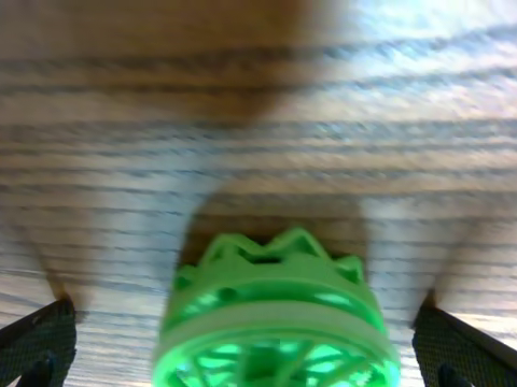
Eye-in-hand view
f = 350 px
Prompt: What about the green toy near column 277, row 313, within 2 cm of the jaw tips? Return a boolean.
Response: False

